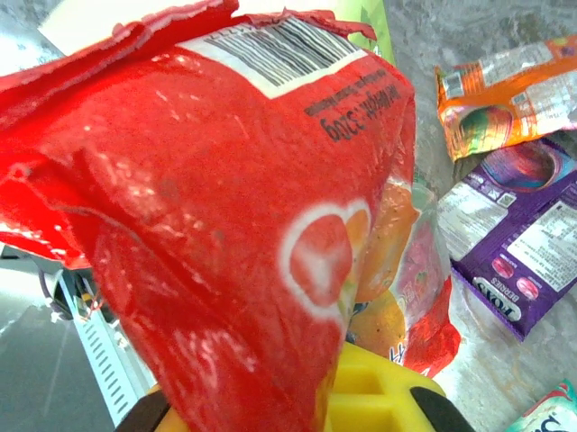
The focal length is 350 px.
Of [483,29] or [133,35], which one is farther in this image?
[483,29]

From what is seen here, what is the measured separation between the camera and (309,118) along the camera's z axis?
0.073m

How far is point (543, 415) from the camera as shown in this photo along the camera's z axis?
24.7 centimetres

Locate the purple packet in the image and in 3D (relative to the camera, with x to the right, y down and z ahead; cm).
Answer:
(517, 243), at (19.0, 2.3, 29.1)

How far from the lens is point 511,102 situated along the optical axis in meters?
0.332

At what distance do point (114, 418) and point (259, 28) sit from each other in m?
0.470

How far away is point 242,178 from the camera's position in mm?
60

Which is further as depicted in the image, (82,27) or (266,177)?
(82,27)

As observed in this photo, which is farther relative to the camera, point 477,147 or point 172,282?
point 477,147

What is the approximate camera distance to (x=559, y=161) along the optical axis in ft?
0.993

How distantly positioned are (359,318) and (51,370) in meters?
0.531

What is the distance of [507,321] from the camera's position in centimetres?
27.5

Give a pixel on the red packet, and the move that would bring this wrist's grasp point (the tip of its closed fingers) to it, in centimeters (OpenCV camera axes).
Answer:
[180, 225], offset (-1.7, -3.4, -4.1)

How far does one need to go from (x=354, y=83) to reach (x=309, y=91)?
17 millimetres

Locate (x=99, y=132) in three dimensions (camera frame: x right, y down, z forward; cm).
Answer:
(-3.0, -1.3, 5.4)

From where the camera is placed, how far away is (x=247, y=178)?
61mm

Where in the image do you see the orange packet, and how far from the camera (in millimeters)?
[505, 90], 344 millimeters

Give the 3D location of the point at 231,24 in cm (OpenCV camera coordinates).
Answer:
(-1.3, -4.4, 8.0)

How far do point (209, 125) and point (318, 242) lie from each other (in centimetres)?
2.8

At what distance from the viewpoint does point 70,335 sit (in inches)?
18.89
